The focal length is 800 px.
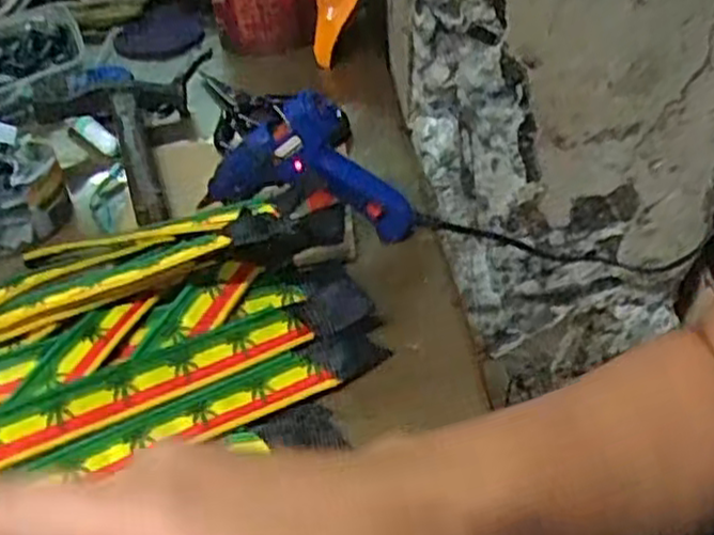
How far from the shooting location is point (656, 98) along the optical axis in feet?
1.69

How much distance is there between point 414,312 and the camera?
452mm

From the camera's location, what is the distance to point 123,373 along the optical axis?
38.7 centimetres

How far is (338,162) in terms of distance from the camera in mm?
484

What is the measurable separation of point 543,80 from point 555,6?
46 millimetres

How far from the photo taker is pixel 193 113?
2.279ft

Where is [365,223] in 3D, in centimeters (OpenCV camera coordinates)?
(0.5, -2.7, 50.1)

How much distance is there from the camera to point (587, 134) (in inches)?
20.73

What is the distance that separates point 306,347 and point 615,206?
0.27m

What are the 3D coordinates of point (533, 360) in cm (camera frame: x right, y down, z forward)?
(14.6, 7.7, 66.2)

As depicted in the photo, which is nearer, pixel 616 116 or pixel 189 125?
pixel 616 116

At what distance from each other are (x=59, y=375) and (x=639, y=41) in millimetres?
382

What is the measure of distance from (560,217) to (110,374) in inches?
13.16

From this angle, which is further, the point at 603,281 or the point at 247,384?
the point at 603,281

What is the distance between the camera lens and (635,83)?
505mm

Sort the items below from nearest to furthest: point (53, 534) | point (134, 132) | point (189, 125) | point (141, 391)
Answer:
point (53, 534) → point (141, 391) → point (134, 132) → point (189, 125)

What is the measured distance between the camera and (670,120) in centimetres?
52.5

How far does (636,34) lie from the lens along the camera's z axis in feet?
1.59

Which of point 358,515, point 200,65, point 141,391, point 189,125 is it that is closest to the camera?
point 358,515

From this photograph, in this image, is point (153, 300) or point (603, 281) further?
point (603, 281)

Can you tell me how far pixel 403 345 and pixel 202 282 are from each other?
11.4 centimetres

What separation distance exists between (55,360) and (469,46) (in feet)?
1.01

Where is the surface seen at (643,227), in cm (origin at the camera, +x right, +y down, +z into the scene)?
(20.7, -2.8, 58.2)
